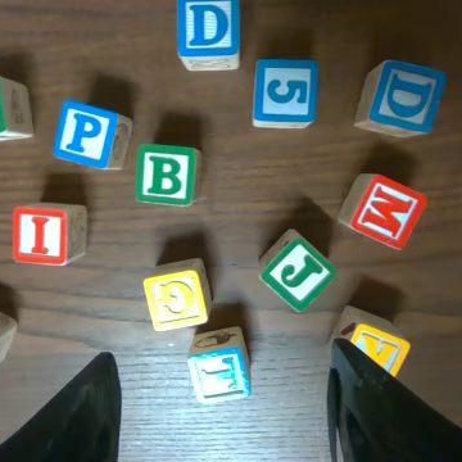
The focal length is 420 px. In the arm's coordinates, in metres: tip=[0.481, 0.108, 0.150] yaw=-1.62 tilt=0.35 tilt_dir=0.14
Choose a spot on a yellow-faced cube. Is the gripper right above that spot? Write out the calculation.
Yellow-faced cube: pixel (179, 290)
Where the gripper would land: (232, 265)
Error right in the image ≈ -0.028 m
Error up in the image ≈ -0.009 m
Image right, in the arm's axes = (cos(yaw), sin(yaw)) = (cos(-1.62), sin(-1.62)) = (-0.049, -0.999)
Image up, in the arm's axes = (-sin(yaw), cos(yaw)) = (0.999, -0.049)
Move = error right * image right + error up * image up = -0.028 * (-0.049, -0.999) + (-0.009) * (0.999, -0.049) = (-0.008, 0.028) m
Goal = tip + move = (0.481, 0.108) + (-0.008, 0.028) = (0.473, 0.136) m
Distance to move = sqrt((-0.008)^2 + 0.028^2) = 0.029 m
Lined up (within 0.02 m)? 0.029 >= 0.02, so no
